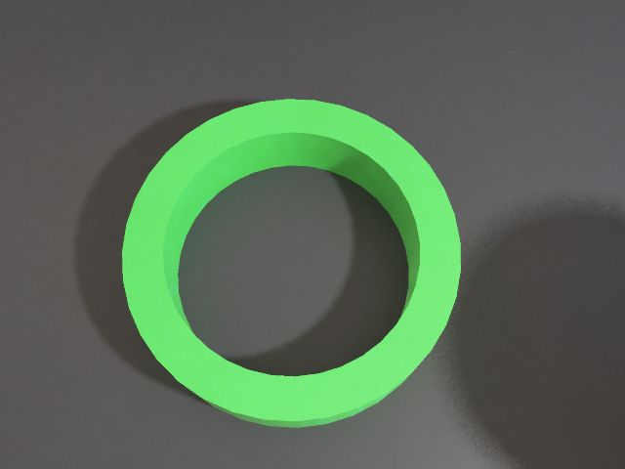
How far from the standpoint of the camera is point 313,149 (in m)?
0.223

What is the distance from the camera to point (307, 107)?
0.217 meters

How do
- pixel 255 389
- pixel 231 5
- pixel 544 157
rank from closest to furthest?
pixel 255 389 → pixel 544 157 → pixel 231 5

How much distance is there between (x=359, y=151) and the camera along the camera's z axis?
212 mm

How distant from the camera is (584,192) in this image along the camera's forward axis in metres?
0.233

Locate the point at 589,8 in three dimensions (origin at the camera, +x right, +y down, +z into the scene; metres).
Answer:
(0.106, -0.086, 0.259)

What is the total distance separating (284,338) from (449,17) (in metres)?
0.137

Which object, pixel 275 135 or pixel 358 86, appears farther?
pixel 358 86

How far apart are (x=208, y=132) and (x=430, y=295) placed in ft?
0.279

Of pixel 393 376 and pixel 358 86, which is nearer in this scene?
pixel 393 376

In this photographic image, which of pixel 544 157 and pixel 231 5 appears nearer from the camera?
pixel 544 157

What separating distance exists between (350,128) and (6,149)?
12.2cm

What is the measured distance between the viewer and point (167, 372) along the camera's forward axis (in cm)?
21.2

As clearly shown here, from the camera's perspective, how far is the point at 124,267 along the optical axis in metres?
0.198

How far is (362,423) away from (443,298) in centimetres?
4.7

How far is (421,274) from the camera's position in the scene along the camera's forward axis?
7.80 inches

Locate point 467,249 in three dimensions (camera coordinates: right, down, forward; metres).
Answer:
(0.052, 0.005, 0.226)

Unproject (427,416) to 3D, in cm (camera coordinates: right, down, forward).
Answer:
(3.5, 5.6, 20.8)

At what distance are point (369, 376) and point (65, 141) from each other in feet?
0.445

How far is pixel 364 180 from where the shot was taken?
0.228 m

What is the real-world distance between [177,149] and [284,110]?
0.036 m

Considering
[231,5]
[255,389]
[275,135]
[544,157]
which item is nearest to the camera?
[255,389]

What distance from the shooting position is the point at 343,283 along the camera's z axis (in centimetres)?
22.2
